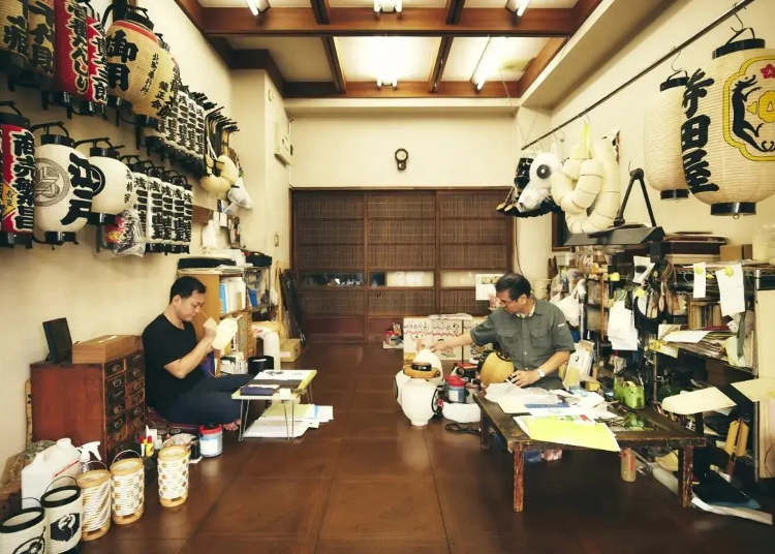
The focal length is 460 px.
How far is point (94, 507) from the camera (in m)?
2.07
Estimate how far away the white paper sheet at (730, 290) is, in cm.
252.9
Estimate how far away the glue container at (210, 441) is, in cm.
295.1
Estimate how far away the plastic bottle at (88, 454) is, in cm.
231.6
